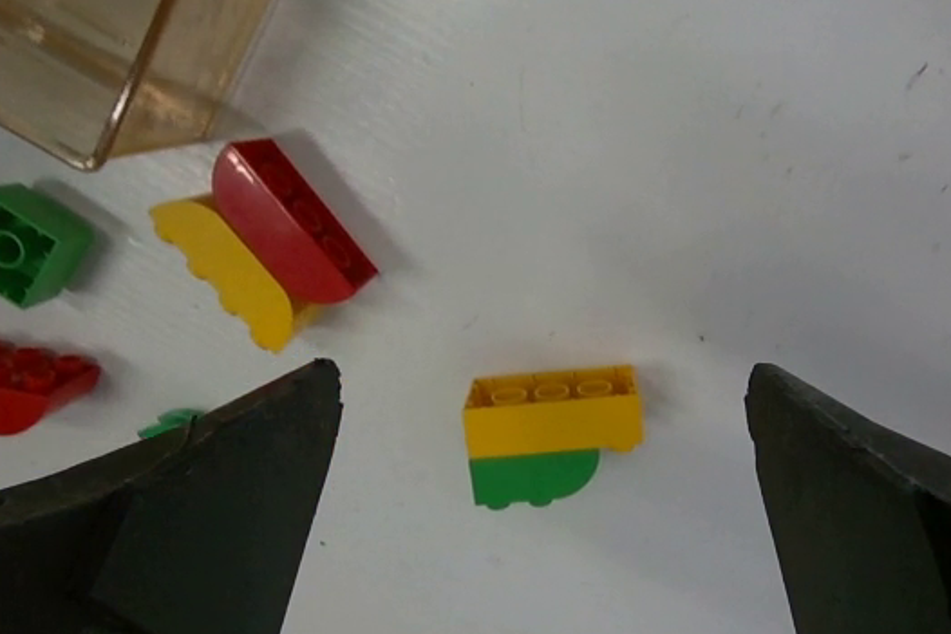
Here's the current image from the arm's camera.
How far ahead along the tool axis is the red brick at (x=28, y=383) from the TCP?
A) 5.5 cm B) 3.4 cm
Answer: A)
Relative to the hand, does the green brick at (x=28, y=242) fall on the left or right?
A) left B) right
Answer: A)
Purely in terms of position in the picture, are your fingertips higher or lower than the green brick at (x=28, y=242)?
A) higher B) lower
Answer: B)
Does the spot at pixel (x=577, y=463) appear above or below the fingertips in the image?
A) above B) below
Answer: B)
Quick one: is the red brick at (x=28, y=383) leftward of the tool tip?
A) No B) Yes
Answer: B)
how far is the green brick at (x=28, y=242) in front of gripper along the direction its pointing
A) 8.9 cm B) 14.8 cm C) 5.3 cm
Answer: A)
